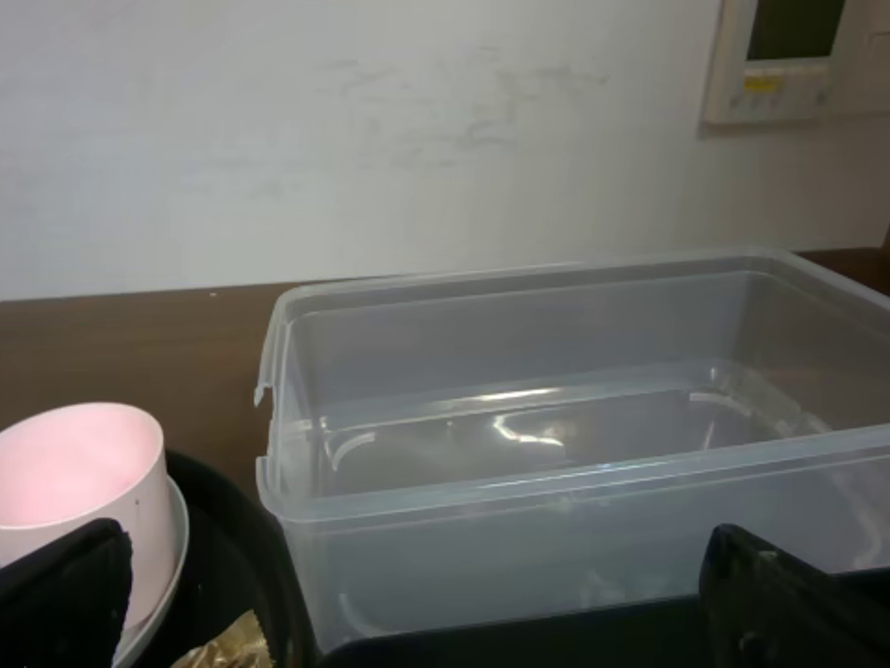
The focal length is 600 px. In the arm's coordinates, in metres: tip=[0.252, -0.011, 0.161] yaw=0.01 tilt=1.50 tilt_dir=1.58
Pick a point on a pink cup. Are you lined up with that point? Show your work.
Pink cup: at (69, 470)
Where the gripper would land if lowered vertically: below the picture
Error right in the picture ≈ -0.162 m
Error up in the picture ≈ 0.143 m
Picture right, in the arm's axes = (cos(yaw), sin(yaw)) = (cos(0.01), sin(0.01)) = (1.000, 0.010)
Picture up, in the arm's axes = (-sin(yaw), cos(yaw)) = (-0.010, 1.000)
Move = error right * picture right + error up * picture up = -0.162 * (1.000, 0.010) + 0.143 * (-0.010, 1.000) = (-0.163, 0.141) m
New position = tip + move = (0.252, -0.011) + (-0.163, 0.141) = (0.089, 0.130) m
Distance to move = sqrt((-0.163)^2 + 0.141^2) = 0.216 m
Lined up (within 0.02 m)? 0.216 >= 0.02, so no
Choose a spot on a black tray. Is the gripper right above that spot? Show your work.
Black tray: at (238, 578)
Where the gripper would land if lowered vertically: below the picture
Error right in the picture ≈ -0.093 m
Error up in the picture ≈ 0.135 m
Picture right, in the arm's axes = (cos(yaw), sin(yaw)) = (cos(0.01), sin(0.01)) = (1.000, 0.010)
Picture up, in the arm's axes = (-sin(yaw), cos(yaw)) = (-0.010, 1.000)
Move = error right * picture right + error up * picture up = -0.093 * (1.000, 0.010) + 0.135 * (-0.010, 1.000) = (-0.094, 0.134) m
New position = tip + move = (0.252, -0.011) + (-0.094, 0.134) = (0.158, 0.123) m
Distance to move = sqrt((-0.094)^2 + 0.134^2) = 0.164 m
Lined up (within 0.02 m)? 0.164 >= 0.02, so no
